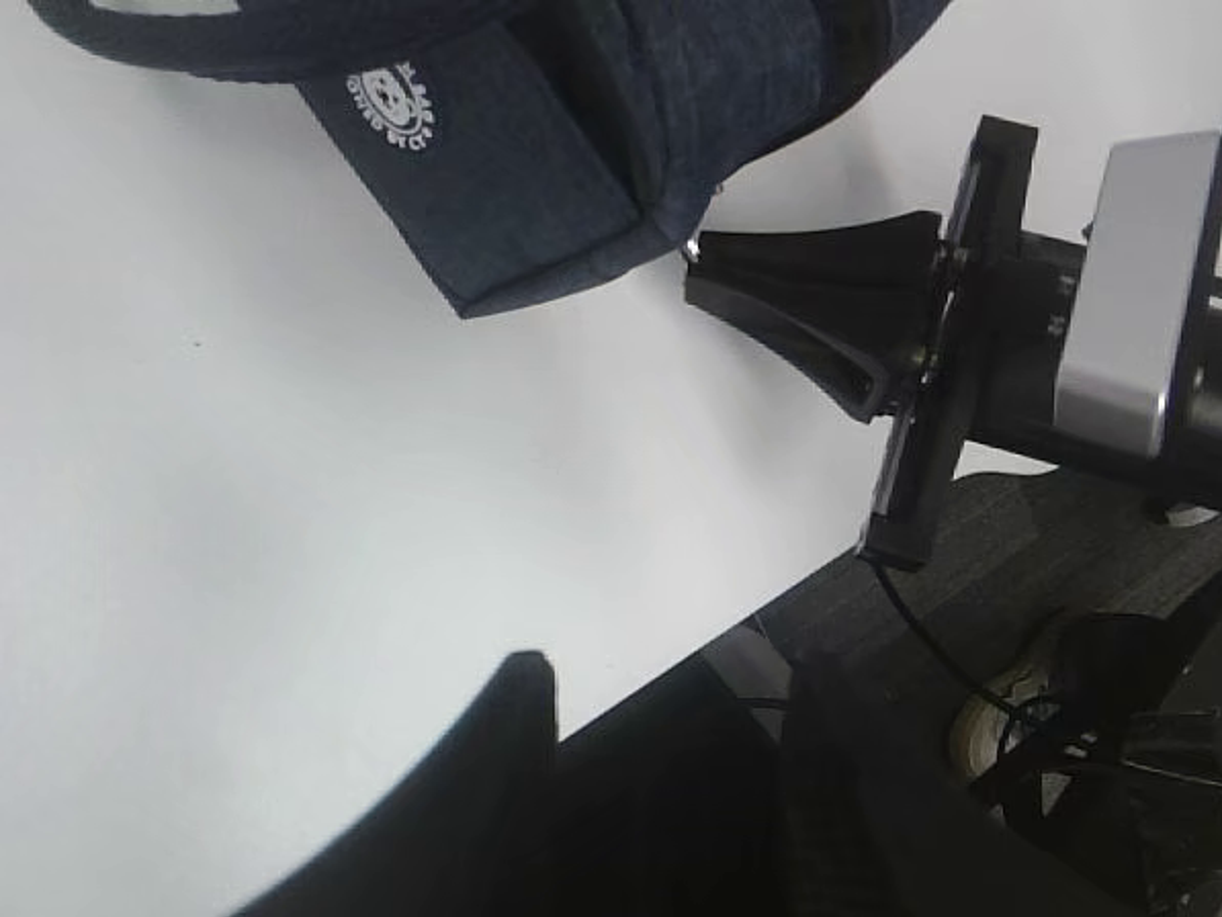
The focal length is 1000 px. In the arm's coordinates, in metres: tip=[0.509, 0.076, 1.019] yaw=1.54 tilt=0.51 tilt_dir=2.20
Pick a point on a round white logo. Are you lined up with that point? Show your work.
Round white logo: pixel (394, 101)
Where the gripper would land: (375, 503)
Gap right in the picture: about -0.004 m
Gap up in the picture: about 0.118 m
Picture right, in the arm's axes = (cos(yaw), sin(yaw)) = (cos(1.54), sin(1.54)) = (0.031, 1.000)
Picture up, in the arm's axes = (-sin(yaw), cos(yaw)) = (-1.000, 0.031)
Move = gap right * picture right + gap up * picture up = -0.004 * (0.031, 1.000) + 0.118 * (-1.000, 0.031) = (-0.118, 0.000) m
New position = tip + move = (0.509, 0.076) + (-0.118, 0.000) = (0.391, 0.076) m
Distance to move = sqrt((-0.118)^2 + 0.000^2) = 0.118 m
Lined up (within 0.02 m)? 0.118 >= 0.02, so no
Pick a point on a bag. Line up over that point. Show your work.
Bag: pixel (543, 144)
Where the gripper would land: (375, 503)
Gap right in the picture: about 0.024 m
Gap up in the picture: about 0.100 m
Picture right, in the arm's axes = (cos(yaw), sin(yaw)) = (cos(1.54), sin(1.54)) = (0.031, 1.000)
Picture up, in the arm's axes = (-sin(yaw), cos(yaw)) = (-1.000, 0.031)
Move = gap right * picture right + gap up * picture up = 0.024 * (0.031, 1.000) + 0.100 * (-1.000, 0.031) = (-0.099, 0.027) m
New position = tip + move = (0.509, 0.076) + (-0.099, 0.027) = (0.410, 0.103) m
Distance to move = sqrt((-0.099)^2 + 0.027^2) = 0.103 m
Lined up before the move (within 0.02 m)? 0.103 >= 0.02, so no
